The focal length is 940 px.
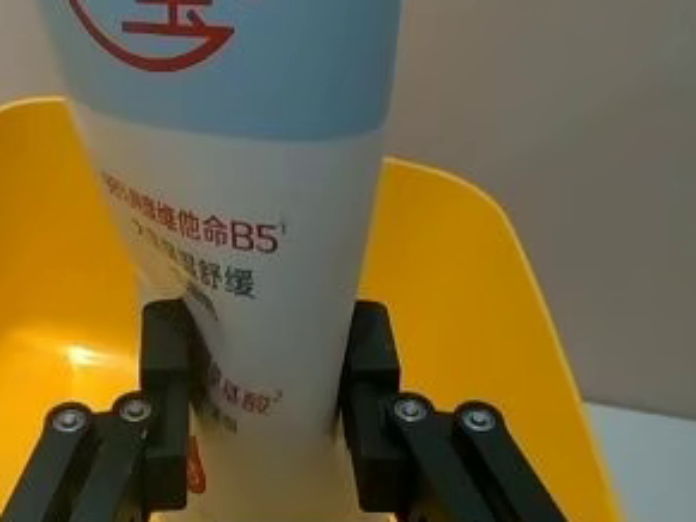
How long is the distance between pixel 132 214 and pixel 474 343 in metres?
0.23

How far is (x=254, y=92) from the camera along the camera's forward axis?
13.2 cm

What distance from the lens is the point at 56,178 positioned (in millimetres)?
375

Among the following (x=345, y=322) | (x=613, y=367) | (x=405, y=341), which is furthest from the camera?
(x=613, y=367)

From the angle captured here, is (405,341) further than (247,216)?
Yes

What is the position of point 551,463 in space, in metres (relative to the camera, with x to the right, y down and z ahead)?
(0.055, 0.055, 0.279)

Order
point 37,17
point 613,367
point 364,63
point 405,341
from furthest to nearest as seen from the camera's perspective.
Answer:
point 613,367 > point 405,341 > point 37,17 > point 364,63

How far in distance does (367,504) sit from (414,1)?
0.853 ft

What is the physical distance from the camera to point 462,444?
6.03 inches

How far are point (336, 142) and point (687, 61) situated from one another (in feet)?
0.97

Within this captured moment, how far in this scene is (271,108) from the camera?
13.3cm

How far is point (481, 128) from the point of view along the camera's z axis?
40.6 cm

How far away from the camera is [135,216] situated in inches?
5.83

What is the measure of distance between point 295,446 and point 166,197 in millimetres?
51

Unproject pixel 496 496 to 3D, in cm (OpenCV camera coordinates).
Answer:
(2.1, 3.4, 14.8)

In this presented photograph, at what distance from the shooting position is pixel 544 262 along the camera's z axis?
17.50 inches

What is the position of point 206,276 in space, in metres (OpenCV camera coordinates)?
(-0.022, 0.002, 0.147)

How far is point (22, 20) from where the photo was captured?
14.46 inches

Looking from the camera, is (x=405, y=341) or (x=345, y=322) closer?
(x=345, y=322)

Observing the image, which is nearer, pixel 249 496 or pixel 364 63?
pixel 364 63

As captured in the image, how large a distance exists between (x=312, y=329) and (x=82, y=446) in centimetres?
4.0

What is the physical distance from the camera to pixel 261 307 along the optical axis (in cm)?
14.8

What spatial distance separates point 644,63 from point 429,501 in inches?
11.54
